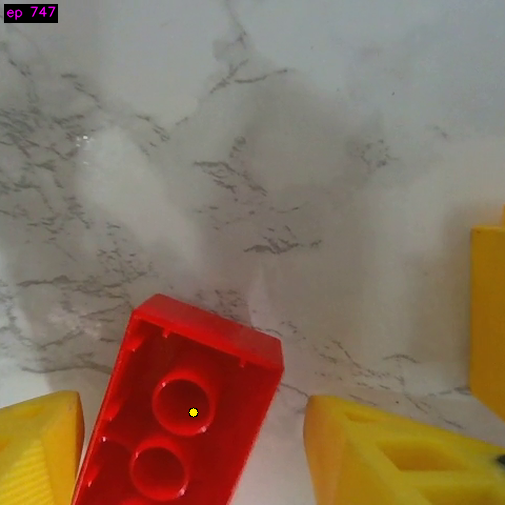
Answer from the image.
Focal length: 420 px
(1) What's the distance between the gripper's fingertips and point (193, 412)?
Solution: 1.0 centimetres
